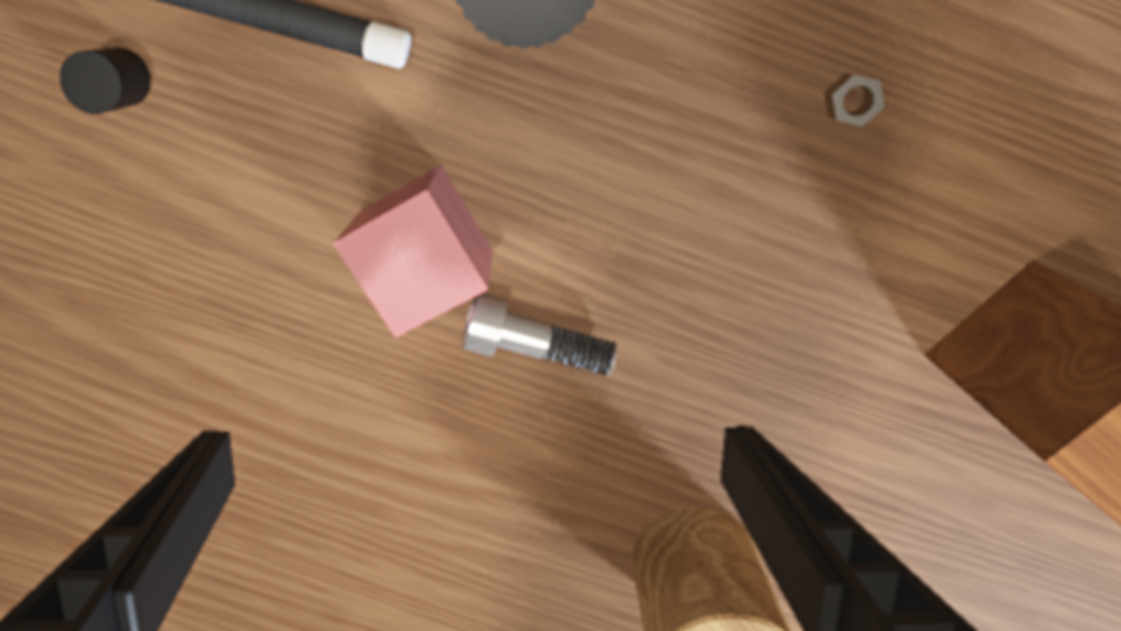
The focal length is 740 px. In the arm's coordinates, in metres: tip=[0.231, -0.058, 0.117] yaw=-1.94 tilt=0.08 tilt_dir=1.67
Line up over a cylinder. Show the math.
Cylinder: pixel (713, 621)
Going straight down, the gripper lands at: (498, 268)
Offset right in the image ≈ 0.064 m
Offset up in the image ≈ -0.089 m
Image right, in the arm's axes = (cos(yaw), sin(yaw)) = (cos(-1.94), sin(-1.94)) = (-0.361, -0.933)
Image up, in the arm's axes = (-sin(yaw), cos(yaw)) = (0.933, -0.361)
Move = offset right × image right + offset up × image up = 0.064 × (-0.361, -0.933) + (-0.089) × (0.933, -0.361) = (-0.106, -0.028) m
Target = tip + move = (0.231, -0.058) + (-0.106, -0.028) = (0.125, -0.086) m
Distance to move = √((-0.106)² + (-0.028)²) = 0.110 m
Lined up to begin with (within 0.02 m)? 0.110 ≥ 0.02, so no
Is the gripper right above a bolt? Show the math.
Bolt: pixel (532, 338)
Going straight down, the gripper lands at: (498, 268)
Offset right in the image ≈ 0.011 m
Offset up in the image ≈ -0.017 m
Image right, in the arm's axes = (cos(yaw), sin(yaw)) = (cos(-1.94), sin(-1.94)) = (-0.361, -0.933)
Image up, in the arm's axes = (-sin(yaw), cos(yaw)) = (0.933, -0.361)
Move = offset right × image right + offset up × image up = 0.011 × (-0.361, -0.933) + (-0.017) × (0.933, -0.361) = (-0.020, -0.004) m
Target = tip + move = (0.231, -0.058) + (-0.020, -0.004) = (0.211, -0.062) m
Distance to move = √((-0.020)² + (-0.004)²) = 0.02040 m
Lined up (within 0.02 m)? 0.02040 ≥ 0.02, so no
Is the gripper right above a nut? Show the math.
Nut: pixel (867, 105)
Going straight down, the gripper lands at: (498, 268)
Offset right in the image ≈ 0.104 m
Offset up in the image ≈ 0.052 m
Image right, in the arm's axes = (cos(yaw), sin(yaw)) = (cos(-1.94), sin(-1.94)) = (-0.361, -0.933)
Image up, in the arm's axes = (-sin(yaw), cos(yaw)) = (0.933, -0.361)
Move = offset right × image right + offset up × image up = 0.104 × (-0.361, -0.933) + 0.052 × (0.933, -0.361) = (0.011, -0.116) m
Target = tip + move = (0.231, -0.058) + (0.011, -0.116) = (0.242, -0.174) m
Distance to move = √(0.011² + (-0.116)²) = 0.117 m
Lined up (within 0.02 m)? 0.117 ≥ 0.02, so no
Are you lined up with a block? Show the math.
Block: pixel (417, 253)
Going straight down, the gripper lands at: (498, 268)
Offset right in the image ≈ -0.020 m
Offset up in the image ≈ 0.016 m
Image right, in the arm's axes = (cos(yaw), sin(yaw)) = (cos(-1.94), sin(-1.94)) = (-0.361, -0.933)
Image up, in the arm's axes = (-sin(yaw), cos(yaw)) = (0.933, -0.361)
Move = offset right × image right + offset up × image up = -0.020 × (-0.361, -0.933) + 0.016 × (0.933, -0.361) = (0.022, 0.013) m
Target = tip + move = (0.231, -0.058) + (0.022, 0.013) = (0.253, -0.045) m
Distance to move = √(0.022² + 0.013²) = 0.026 m
Lined up (within 0.02 m)? 0.026 ≥ 0.02, so no
